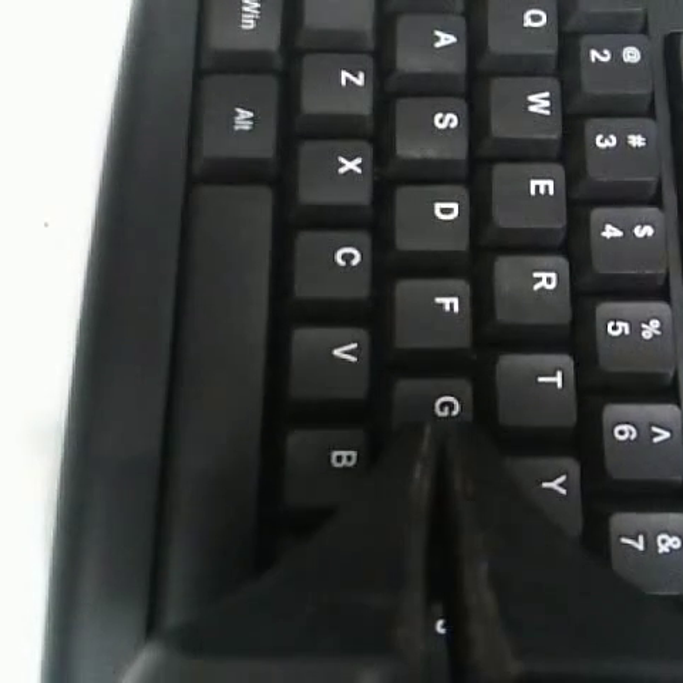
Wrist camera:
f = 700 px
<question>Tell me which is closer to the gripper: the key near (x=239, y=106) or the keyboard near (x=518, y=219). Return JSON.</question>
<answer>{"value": "keyboard"}</answer>
